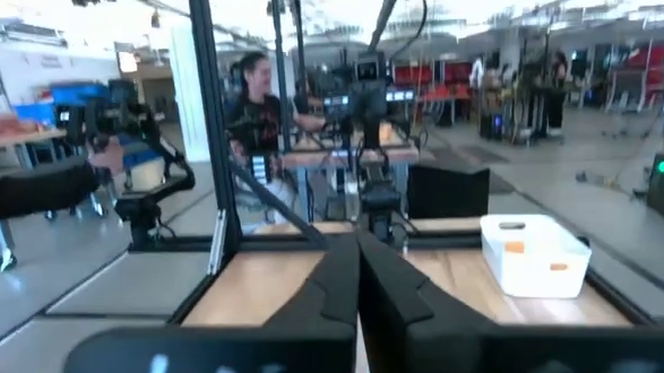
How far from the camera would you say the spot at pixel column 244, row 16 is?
roughly 3.39 m
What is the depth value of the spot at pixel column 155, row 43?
roughly 4.74 m
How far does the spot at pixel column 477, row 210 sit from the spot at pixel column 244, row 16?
roughly 2.68 m
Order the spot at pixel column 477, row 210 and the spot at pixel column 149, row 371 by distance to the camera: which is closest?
the spot at pixel column 149, row 371
